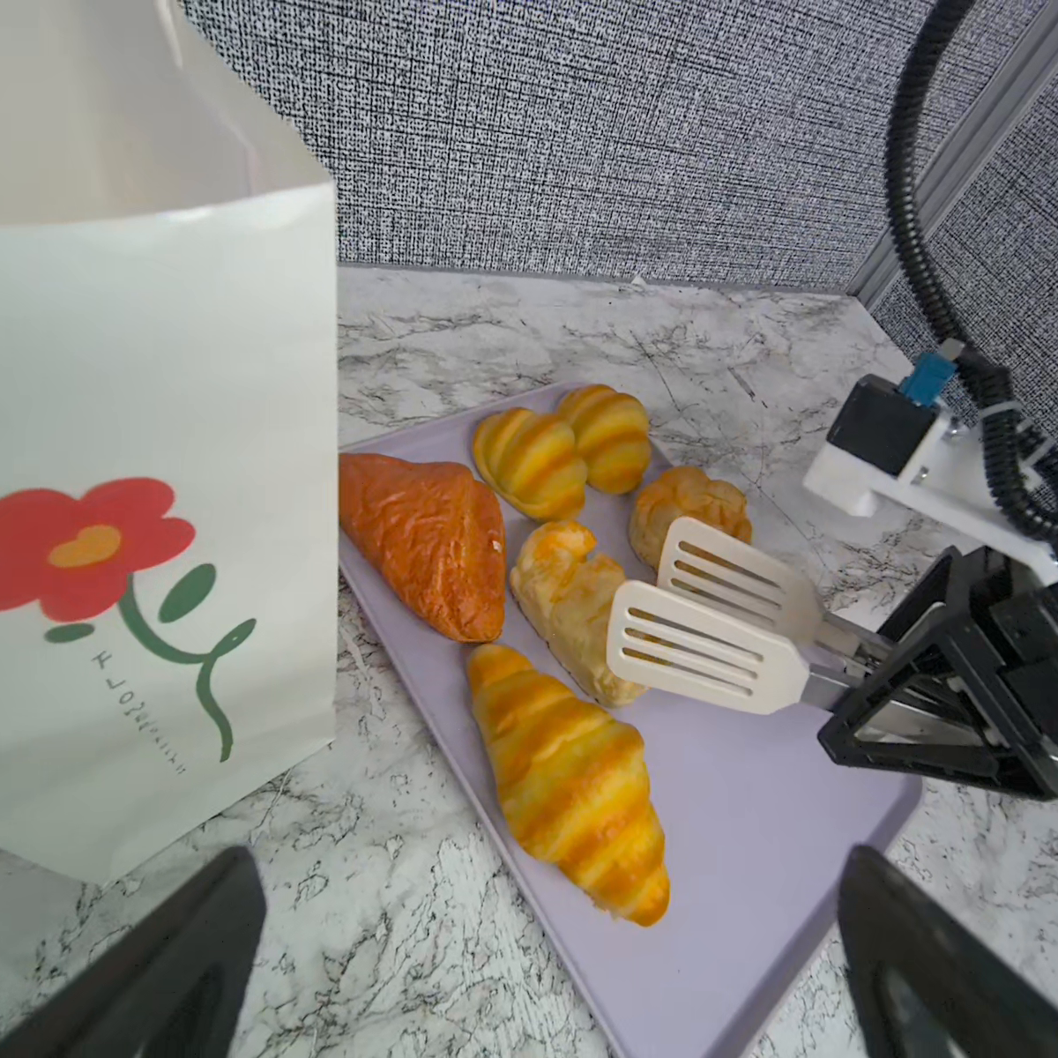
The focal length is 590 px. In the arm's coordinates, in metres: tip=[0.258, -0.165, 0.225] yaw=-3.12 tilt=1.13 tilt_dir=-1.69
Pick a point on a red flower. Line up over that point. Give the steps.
Red flower: at (76, 548)
Spot straight below the gripper: (398, 974)
Error right in the image ≈ -0.091 m
Error up in the image ≈ 0.054 m
Image right, in the arm's axes = (cos(yaw), sin(yaw)) = (cos(-3.12), sin(-3.12)) = (-1.000, -0.022)
Image up, in the arm's axes = (-sin(yaw), cos(yaw)) = (0.022, -1.000)
Move = error right · image right + error up · image up = -0.091 · (-1.000, -0.022) + 0.054 · (0.022, -1.000) = (0.092, -0.052) m
New position = tip + move = (0.258, -0.165) + (0.092, -0.052) = (0.350, -0.217) m
Length of the move = √(0.092² + (-0.052)²) = 0.106 m
Already lined up (within 0.02 m)? 0.106 ≥ 0.02, so no
